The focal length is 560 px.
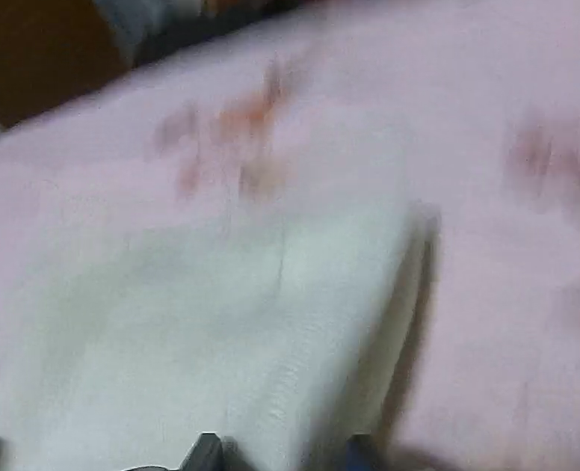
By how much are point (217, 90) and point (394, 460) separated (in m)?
0.28

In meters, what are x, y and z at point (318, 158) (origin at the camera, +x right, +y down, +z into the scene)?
(0.013, -0.037, 0.264)

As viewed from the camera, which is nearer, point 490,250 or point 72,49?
point 490,250

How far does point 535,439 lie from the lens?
0.13 meters

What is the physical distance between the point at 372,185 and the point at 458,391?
10.5 centimetres

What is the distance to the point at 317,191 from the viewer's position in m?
0.25

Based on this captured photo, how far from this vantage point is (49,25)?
176.2cm

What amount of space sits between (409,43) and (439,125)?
92mm

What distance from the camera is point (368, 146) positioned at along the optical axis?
254mm

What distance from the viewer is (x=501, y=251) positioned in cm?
18.2

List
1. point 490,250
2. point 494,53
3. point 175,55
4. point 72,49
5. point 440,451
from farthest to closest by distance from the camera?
point 72,49 > point 175,55 > point 494,53 > point 490,250 > point 440,451

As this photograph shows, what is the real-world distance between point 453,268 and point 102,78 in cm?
195.2

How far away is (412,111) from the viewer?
260 mm

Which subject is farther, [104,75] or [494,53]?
[104,75]

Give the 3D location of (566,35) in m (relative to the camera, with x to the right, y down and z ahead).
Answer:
(0.146, -0.111, 0.257)

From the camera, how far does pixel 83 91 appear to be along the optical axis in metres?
1.94

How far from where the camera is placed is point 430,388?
0.517 ft

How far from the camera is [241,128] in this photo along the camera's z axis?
314 mm

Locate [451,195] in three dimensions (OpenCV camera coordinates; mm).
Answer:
(62, -17, 210)

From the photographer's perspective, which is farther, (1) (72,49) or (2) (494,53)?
(1) (72,49)

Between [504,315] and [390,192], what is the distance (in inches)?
3.12

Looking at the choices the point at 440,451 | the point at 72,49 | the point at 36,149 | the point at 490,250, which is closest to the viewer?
the point at 440,451

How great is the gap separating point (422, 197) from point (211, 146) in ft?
0.47
